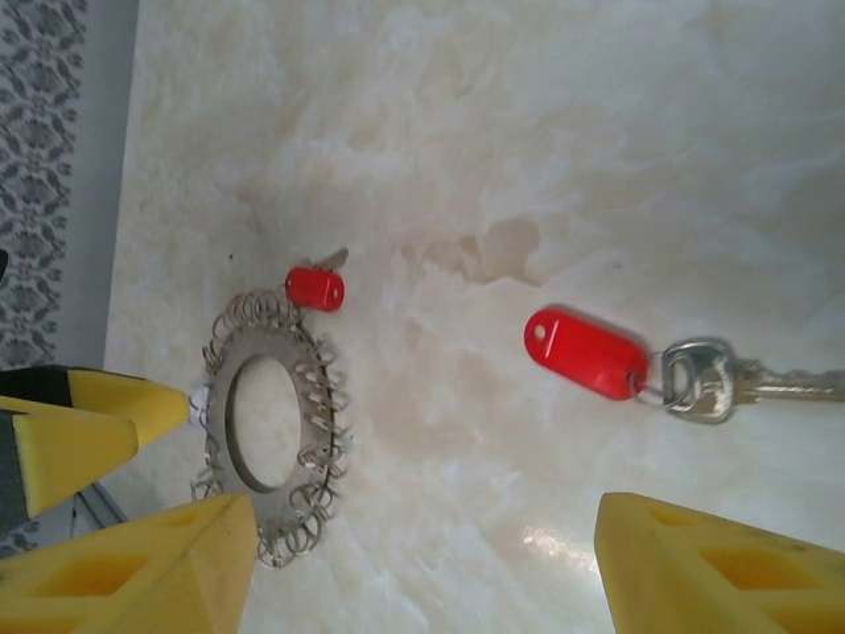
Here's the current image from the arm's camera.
1. What's the approach-axis offset to the key at (708, 382) from the fingertips in cm? Reply in plain English.
The approach-axis offset between the TCP and the key at (708, 382) is 6 cm.
2. Which direction and how far sideways to align the fingertips with the key at (708, 382) in cm? Reply in plain English.
I need to move sideways to line up with the key at (708, 382), and the move is 9 cm to the right.
